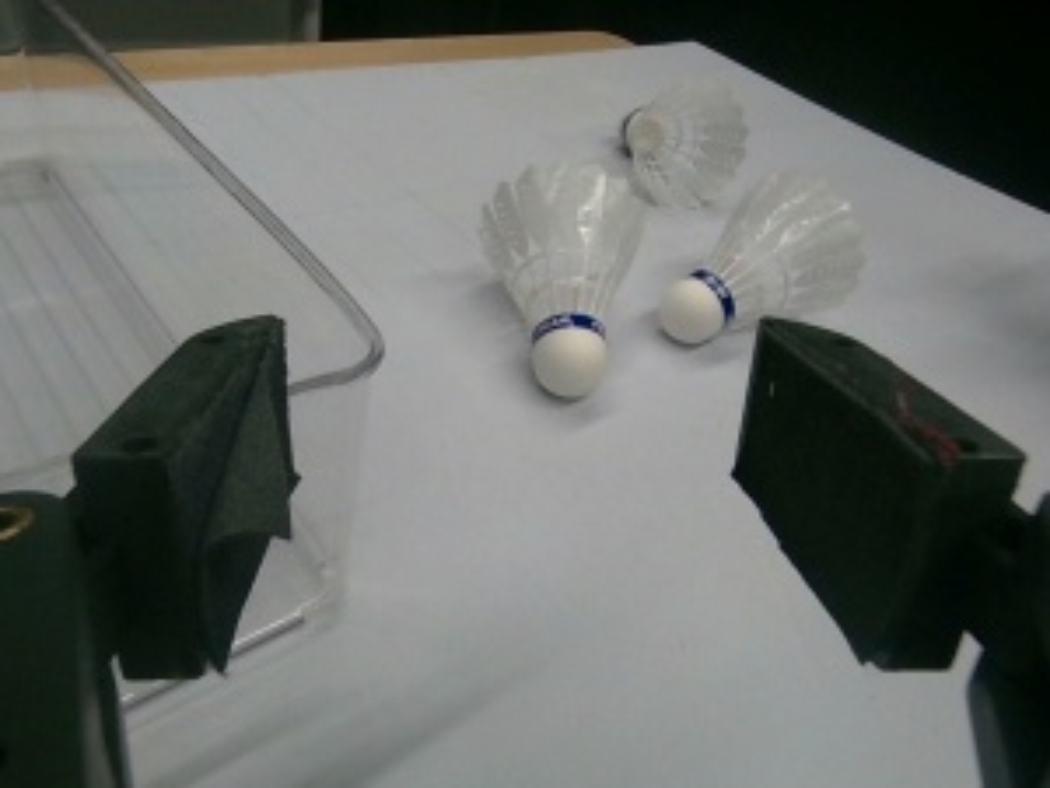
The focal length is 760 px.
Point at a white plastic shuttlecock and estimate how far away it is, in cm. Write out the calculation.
Position in the image: (565, 215)
Opposite edges: (489, 254), (614, 290)
Apparent size = sqrt((614 - 489)^2 + (290 - 254)^2) = 130 px
Physical size: about 4.9 cm
Distance = focal length * physical size / apparent size = 760 * 4.9 / 130 = 28.6 cm
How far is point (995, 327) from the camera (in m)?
0.369
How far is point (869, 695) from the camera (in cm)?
19.8
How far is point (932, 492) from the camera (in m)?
0.075
